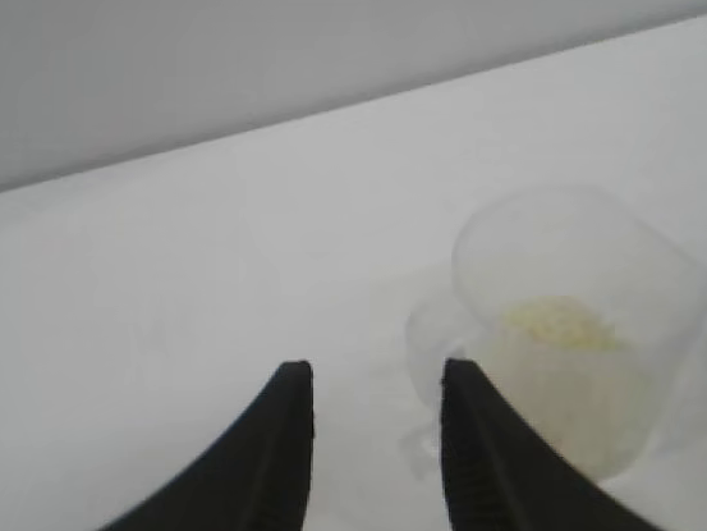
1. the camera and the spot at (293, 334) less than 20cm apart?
No
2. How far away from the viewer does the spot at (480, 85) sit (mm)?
401mm
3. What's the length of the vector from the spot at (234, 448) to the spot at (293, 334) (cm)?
18cm
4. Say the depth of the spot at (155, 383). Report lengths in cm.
26cm
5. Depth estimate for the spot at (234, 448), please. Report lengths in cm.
9cm
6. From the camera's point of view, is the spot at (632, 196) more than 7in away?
Yes
